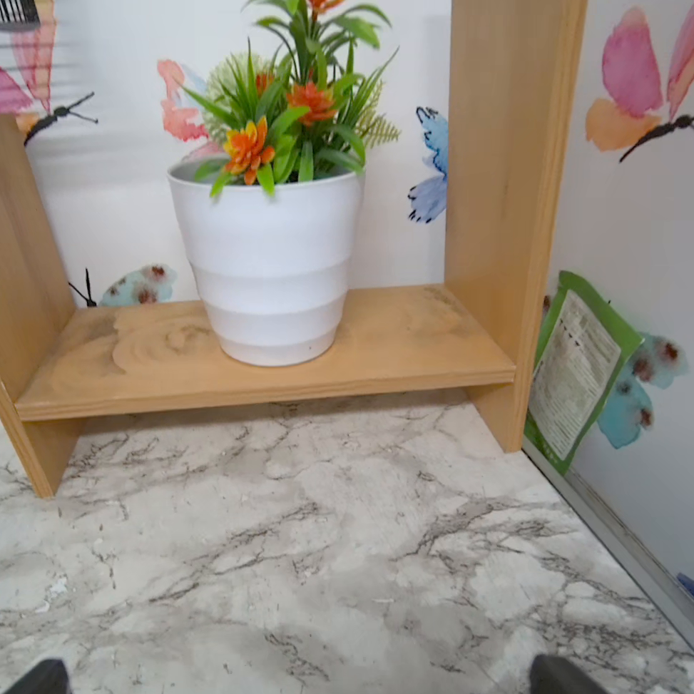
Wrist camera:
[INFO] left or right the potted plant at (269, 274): Left
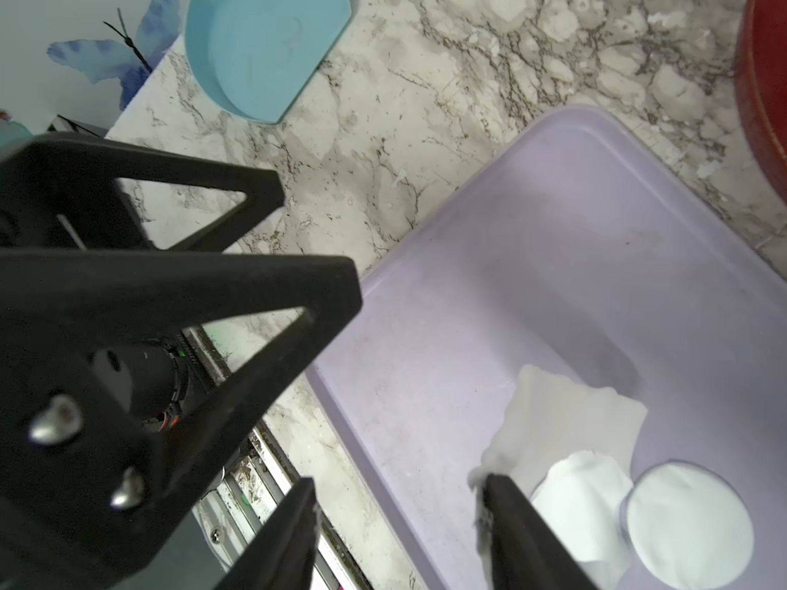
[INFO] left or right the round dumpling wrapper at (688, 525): Right
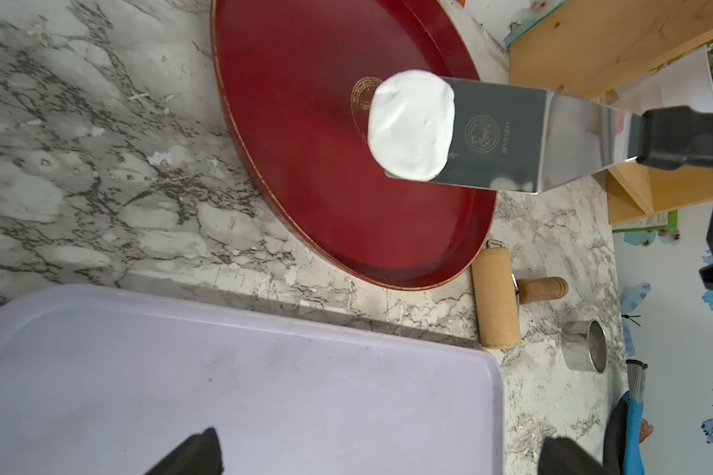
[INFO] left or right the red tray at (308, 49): Left
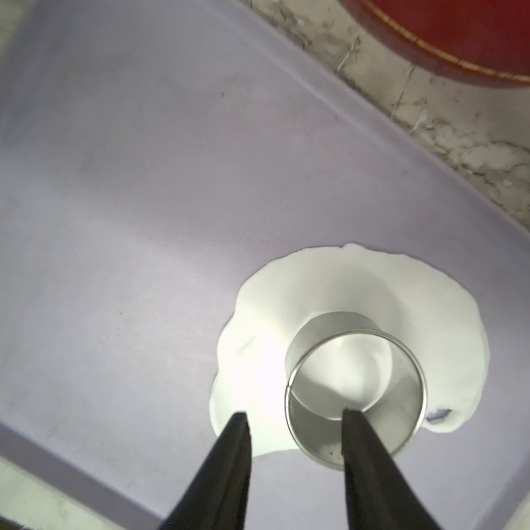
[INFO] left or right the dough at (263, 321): Left
